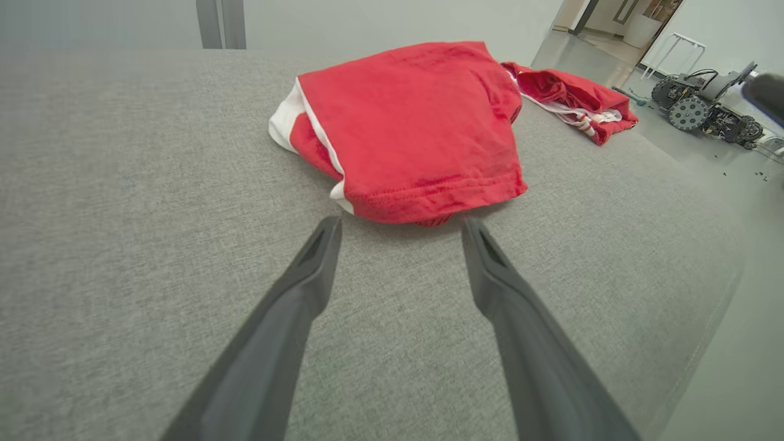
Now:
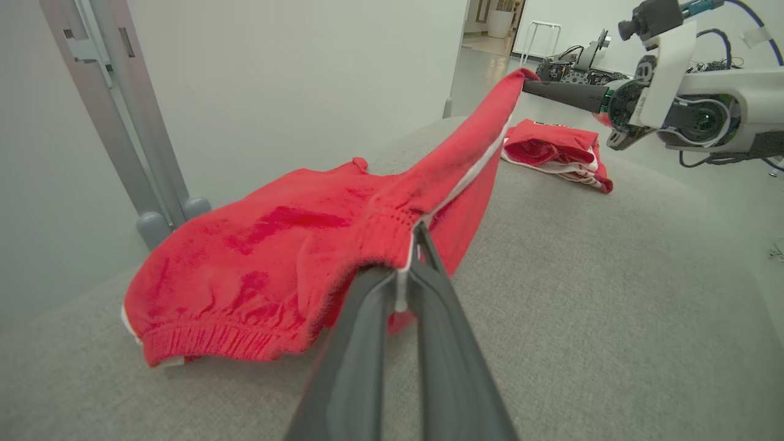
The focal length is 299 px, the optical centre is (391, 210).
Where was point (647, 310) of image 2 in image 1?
[541, 208]
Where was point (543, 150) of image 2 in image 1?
[553, 88]
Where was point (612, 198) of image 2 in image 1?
[601, 150]
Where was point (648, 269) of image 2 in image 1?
[578, 194]
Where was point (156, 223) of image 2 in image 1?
hidden
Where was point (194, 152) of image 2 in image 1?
[254, 17]
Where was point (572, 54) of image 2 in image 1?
[701, 77]
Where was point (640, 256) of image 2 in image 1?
[581, 185]
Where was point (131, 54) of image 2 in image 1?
out of view
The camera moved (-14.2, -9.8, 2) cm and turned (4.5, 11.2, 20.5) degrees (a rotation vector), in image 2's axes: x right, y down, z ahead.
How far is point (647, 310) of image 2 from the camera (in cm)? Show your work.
Match in image 1: (541, 208)
Lens distortion: too large to triangulate
Depth by eye ≈ 23.7 cm
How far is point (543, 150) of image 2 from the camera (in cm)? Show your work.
Match in image 1: (553, 88)
Lens distortion: small
With the camera's turn undone = (553, 88) rotated by (-4.5, -11.2, -20.5) degrees = (439, 87)
Parallax in x = 439 - 543 = -104 px
Pixels from centre = 439 - 391 = 48 px
Depth = (focal length × move right - pixels from centre × move ahead) / parallax = (299 × (-14.2) - 48 × 2) / (-104) = (-4245.8 - 96) / (-104) = -4341.8 / (-104) = 41.7 cm
